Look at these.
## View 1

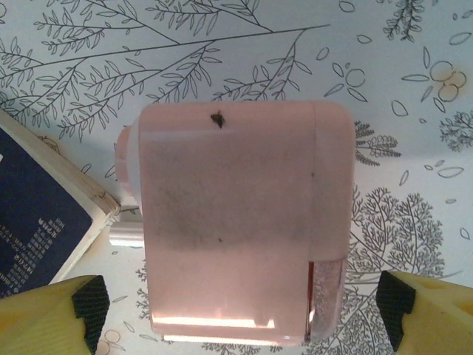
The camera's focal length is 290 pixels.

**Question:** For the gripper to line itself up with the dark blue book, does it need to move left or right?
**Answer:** left

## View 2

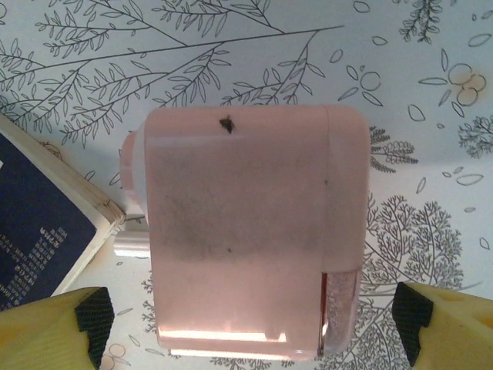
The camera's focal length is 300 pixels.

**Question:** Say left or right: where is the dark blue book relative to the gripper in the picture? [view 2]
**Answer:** left

